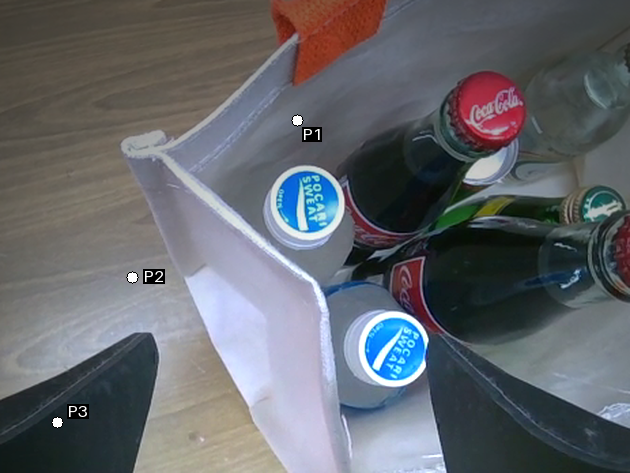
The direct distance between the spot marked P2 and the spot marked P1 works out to 22 cm.
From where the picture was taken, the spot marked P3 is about 9 cm away.
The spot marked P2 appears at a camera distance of 39 cm.
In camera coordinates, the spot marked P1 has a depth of 24 cm.
